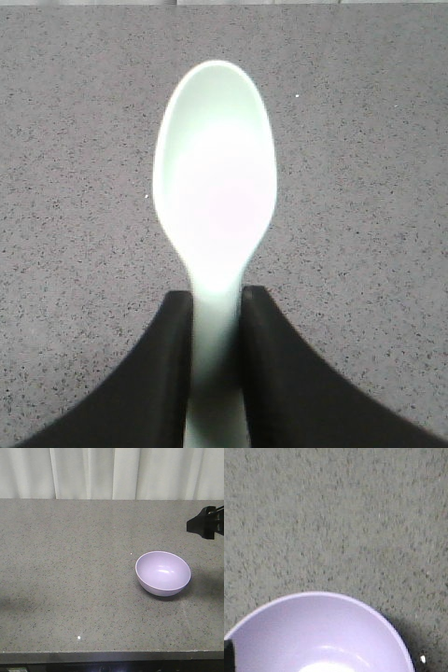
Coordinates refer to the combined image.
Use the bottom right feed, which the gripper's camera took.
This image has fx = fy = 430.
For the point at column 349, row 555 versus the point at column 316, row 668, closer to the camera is the point at column 316, row 668.
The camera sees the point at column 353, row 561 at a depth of 0.36 metres.
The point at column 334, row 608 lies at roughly 0.29 metres from the camera.
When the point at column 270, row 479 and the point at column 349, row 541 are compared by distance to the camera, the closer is the point at column 349, row 541.
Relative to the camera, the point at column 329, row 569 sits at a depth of 0.36 metres.
